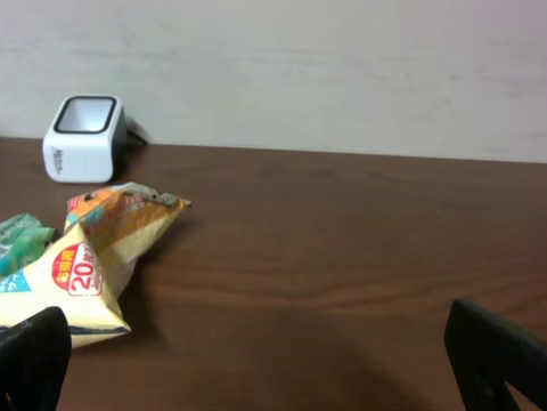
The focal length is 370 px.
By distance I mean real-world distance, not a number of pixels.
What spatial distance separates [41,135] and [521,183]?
751 millimetres

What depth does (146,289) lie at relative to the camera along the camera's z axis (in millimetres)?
324

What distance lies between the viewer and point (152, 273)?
1.122 feet

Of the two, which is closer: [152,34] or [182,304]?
[182,304]

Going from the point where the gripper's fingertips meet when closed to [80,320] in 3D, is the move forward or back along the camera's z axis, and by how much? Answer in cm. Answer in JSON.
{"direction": "forward", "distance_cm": 12.1}

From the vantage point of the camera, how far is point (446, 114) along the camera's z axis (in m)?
0.58

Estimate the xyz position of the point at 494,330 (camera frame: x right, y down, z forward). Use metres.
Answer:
(0.047, 0.027, 0.081)

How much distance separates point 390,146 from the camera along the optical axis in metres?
0.61

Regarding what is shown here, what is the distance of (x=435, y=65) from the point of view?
21.56 inches

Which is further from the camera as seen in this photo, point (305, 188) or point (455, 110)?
point (455, 110)

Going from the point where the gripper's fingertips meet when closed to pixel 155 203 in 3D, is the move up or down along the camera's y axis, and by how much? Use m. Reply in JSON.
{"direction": "up", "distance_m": 0.036}

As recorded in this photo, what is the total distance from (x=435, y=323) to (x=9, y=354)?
0.32 metres

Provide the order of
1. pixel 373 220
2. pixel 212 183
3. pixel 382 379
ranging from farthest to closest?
pixel 212 183 → pixel 373 220 → pixel 382 379

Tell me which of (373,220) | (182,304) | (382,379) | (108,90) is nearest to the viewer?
(382,379)

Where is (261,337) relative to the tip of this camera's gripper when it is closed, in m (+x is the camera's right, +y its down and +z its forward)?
(-0.004, 0.069, 0.196)

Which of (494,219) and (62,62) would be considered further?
(62,62)

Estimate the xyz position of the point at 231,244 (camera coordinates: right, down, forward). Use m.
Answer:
(-0.044, 0.041, 0.388)

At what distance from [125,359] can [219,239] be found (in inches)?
6.25

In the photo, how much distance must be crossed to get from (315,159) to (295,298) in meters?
0.30

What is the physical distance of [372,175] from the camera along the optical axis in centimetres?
54.7

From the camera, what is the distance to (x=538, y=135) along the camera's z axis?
603mm

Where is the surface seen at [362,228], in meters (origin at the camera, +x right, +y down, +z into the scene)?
(0.101, 0.027, 0.429)

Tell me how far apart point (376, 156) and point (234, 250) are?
33.1 centimetres

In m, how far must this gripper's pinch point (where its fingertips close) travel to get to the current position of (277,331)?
0.21

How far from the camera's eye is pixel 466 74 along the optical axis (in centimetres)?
55.5

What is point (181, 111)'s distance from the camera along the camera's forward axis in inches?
22.66

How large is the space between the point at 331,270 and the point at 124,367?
0.660ft
